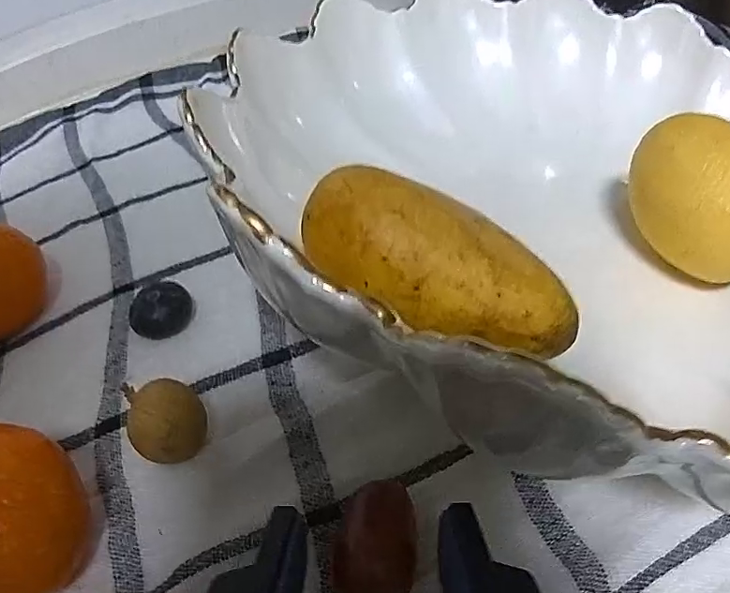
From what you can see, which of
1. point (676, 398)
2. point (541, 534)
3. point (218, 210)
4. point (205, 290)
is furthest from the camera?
point (205, 290)

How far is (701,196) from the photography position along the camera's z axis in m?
0.155

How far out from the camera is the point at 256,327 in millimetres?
185

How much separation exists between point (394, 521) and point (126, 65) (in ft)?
1.255

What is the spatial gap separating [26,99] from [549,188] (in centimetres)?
35.7

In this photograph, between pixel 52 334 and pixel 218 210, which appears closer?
pixel 218 210

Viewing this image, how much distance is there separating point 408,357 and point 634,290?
123 millimetres

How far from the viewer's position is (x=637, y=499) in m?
0.131

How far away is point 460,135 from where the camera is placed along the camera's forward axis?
0.254 meters

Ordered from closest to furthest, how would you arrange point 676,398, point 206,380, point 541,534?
point 541,534, point 676,398, point 206,380

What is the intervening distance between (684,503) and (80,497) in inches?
6.10

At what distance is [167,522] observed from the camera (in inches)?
5.28

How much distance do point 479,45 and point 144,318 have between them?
0.200 m

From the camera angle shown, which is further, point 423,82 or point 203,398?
point 423,82

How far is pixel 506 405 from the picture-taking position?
0.266ft

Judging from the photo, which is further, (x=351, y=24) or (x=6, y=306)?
(x=351, y=24)

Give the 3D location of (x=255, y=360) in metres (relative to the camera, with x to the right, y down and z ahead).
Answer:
(-0.034, 0.019, 0.175)

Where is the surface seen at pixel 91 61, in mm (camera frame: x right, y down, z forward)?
(-195, -175, 360)

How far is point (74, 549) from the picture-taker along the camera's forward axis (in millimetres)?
115

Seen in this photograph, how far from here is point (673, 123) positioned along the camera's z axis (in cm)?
16.9

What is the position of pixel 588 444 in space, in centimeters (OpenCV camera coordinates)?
(3.3, 2.1, 8.0)

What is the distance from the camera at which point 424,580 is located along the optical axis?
121 mm

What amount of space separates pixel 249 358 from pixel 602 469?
114mm
